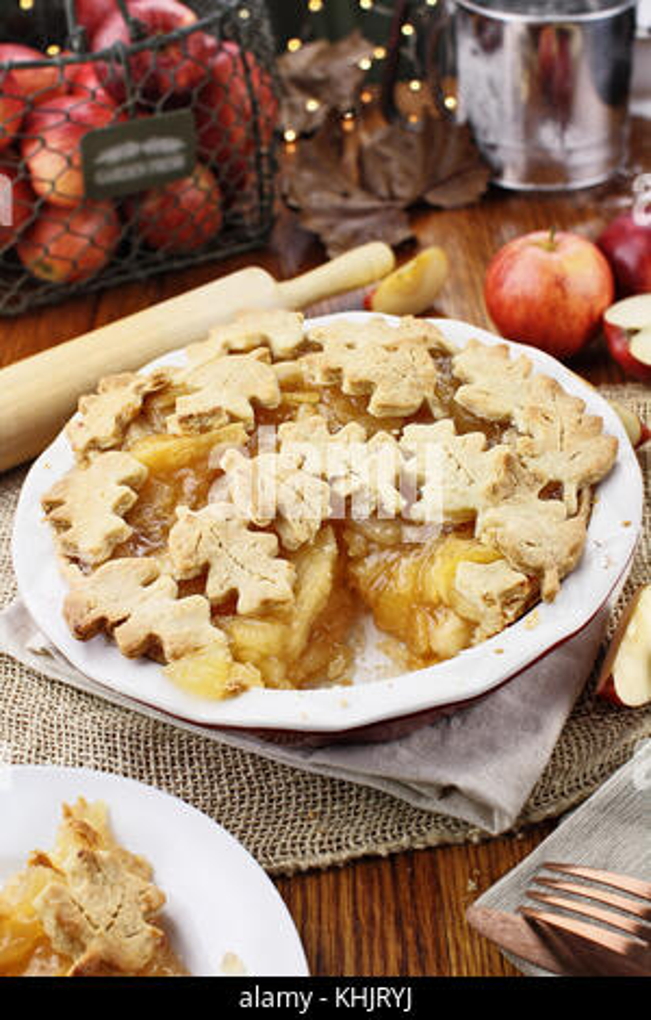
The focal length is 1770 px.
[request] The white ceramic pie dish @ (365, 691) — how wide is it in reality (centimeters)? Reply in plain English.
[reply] Measured across, the white ceramic pie dish @ (365, 691) comes to 23.9 cm.
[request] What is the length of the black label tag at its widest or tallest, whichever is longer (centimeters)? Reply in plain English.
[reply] Physically, the black label tag is about 6.8 cm in length.
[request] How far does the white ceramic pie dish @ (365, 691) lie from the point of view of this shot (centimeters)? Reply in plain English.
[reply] The camera sees the white ceramic pie dish @ (365, 691) at a depth of 71.6 cm.
